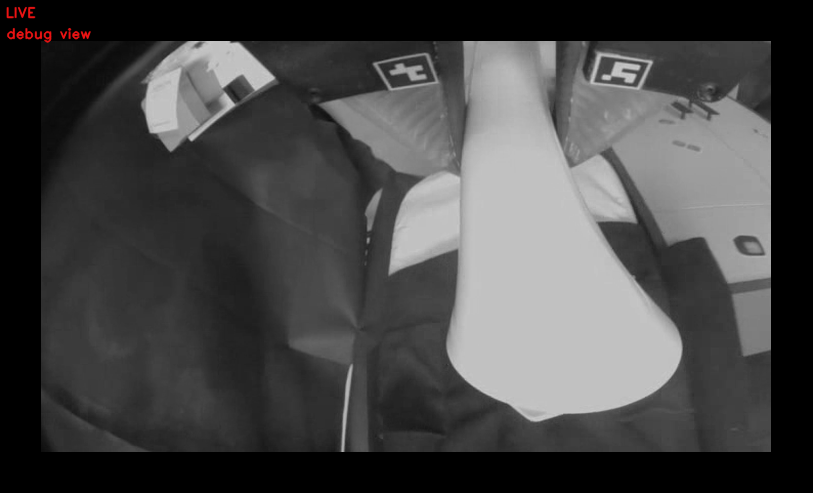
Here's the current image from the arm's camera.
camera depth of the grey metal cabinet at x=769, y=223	9 in
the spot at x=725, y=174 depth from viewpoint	13 in
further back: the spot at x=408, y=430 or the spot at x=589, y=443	The spot at x=408, y=430
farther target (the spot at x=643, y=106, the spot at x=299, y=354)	The spot at x=299, y=354
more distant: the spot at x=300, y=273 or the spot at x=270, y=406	The spot at x=300, y=273
